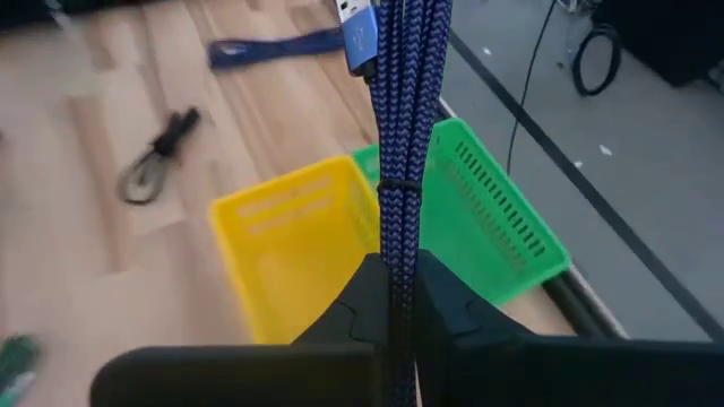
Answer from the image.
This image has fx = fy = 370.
Input: What's the distance from my viewpoint to the yellow basket located at <296, 243> (centimeters)? Roughly is fine. Spell it out.
Output: Thirty-one centimetres
Input: Estimate the distance that separates pixel <686, 78> and pixel <167, 119>. Answer in centimeters. Roughly is fine. Spell it out.
Output: Two hundred thirty-two centimetres
Input: From the camera's point of view, which is nearer: pixel <167, 119> or pixel <686, 78>?
Output: Pixel <167, 119>
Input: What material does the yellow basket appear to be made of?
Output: Plastic
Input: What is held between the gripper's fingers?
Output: A bundled blue braided cable
Input: Pick the farther one: pixel <682, 54> or the green basket located at <492, 221>.
Output: Pixel <682, 54>
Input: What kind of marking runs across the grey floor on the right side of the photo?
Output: A straight dark line
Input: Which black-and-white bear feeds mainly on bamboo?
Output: The giant panda
